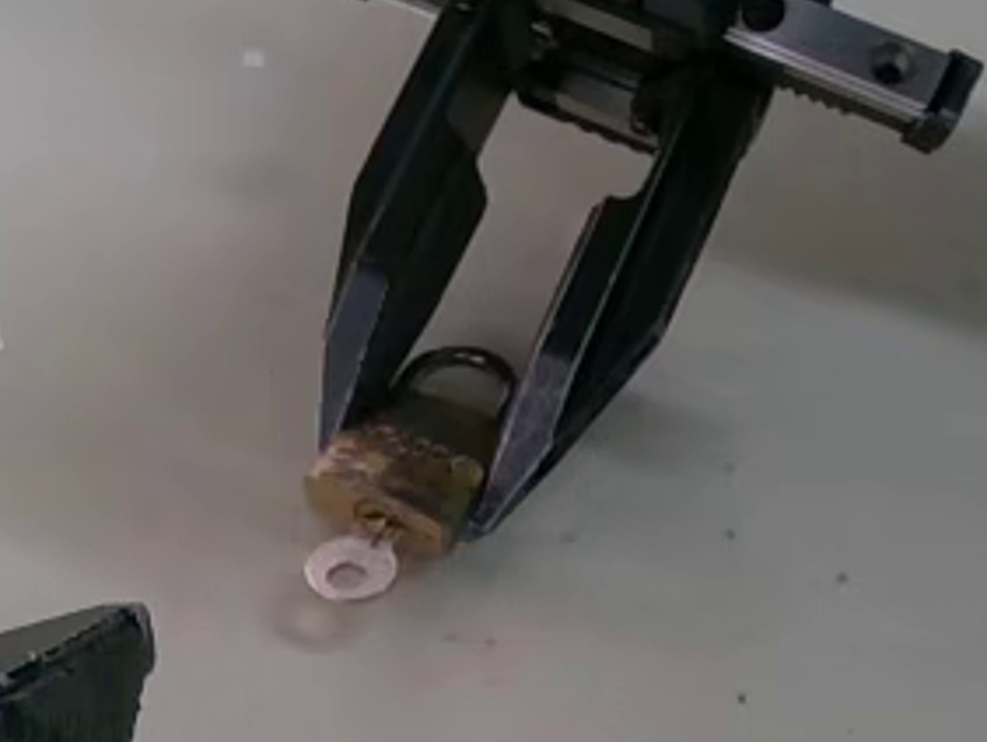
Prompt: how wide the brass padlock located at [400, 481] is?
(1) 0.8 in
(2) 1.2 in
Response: (1) 0.8 in

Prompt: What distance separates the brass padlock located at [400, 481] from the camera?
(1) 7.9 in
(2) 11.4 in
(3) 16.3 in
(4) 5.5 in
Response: (1) 7.9 in

